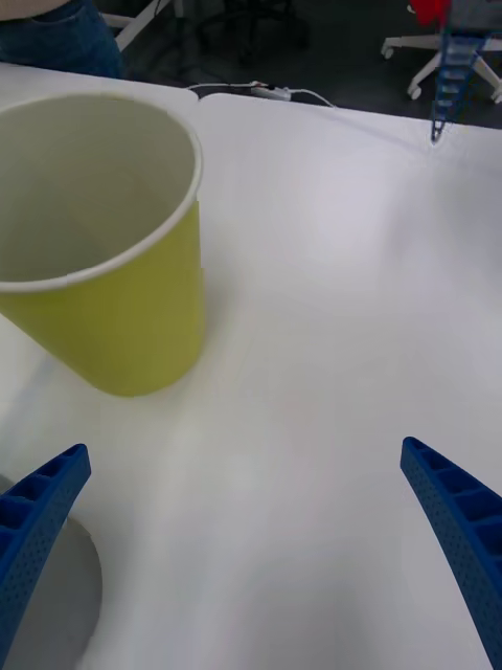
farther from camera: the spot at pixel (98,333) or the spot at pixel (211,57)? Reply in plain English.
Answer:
the spot at pixel (211,57)
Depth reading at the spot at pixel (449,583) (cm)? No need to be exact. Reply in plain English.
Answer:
Roughly 35 cm.
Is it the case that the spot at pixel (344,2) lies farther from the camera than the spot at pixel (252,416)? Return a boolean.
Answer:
True
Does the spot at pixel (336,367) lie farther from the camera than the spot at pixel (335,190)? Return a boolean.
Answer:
False
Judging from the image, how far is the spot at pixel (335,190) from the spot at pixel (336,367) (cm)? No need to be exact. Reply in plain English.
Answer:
The distance is about 29 cm.
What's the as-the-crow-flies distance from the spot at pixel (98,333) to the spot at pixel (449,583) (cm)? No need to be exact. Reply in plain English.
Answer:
36 cm
